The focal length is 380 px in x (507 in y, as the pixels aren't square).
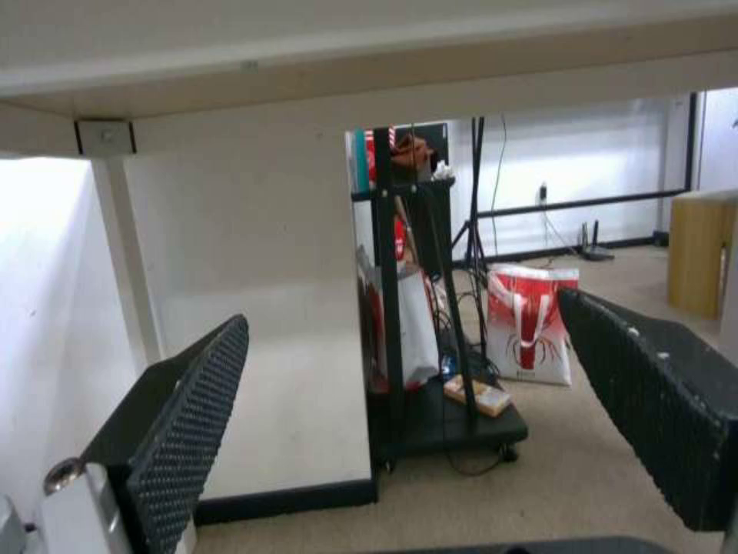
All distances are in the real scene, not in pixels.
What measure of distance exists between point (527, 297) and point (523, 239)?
189.1cm

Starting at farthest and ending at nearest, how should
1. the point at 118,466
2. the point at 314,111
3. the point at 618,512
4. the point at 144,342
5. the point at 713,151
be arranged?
the point at 713,151
the point at 618,512
the point at 144,342
the point at 314,111
the point at 118,466

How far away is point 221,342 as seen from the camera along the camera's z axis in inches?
4.13

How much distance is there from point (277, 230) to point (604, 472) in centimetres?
94.1

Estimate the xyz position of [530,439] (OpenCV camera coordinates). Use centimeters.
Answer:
(47.3, 33.8, 111.1)

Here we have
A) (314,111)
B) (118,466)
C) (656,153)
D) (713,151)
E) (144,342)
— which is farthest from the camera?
(656,153)

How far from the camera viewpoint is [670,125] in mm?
2883

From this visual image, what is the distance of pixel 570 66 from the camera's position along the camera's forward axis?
641 millimetres

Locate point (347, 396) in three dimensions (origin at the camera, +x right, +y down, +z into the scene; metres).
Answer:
(-0.058, 0.201, 0.918)

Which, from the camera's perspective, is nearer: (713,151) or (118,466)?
(118,466)

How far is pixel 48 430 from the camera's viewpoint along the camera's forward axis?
904 mm

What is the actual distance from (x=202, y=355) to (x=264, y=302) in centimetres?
79.8

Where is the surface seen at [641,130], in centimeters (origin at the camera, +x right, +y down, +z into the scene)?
(212.4, -92.9, 292.2)

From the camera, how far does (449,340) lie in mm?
1496

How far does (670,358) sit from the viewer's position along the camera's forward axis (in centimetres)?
7.8

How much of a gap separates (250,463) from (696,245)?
2.058m

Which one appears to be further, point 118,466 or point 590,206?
point 590,206

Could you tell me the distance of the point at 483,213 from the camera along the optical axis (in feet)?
9.342

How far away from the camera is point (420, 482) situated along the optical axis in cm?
100.9

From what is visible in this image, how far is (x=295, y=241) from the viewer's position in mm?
844

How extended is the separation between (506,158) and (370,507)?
8.406 ft

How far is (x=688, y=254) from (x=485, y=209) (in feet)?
4.653

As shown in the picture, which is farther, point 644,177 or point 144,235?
point 644,177
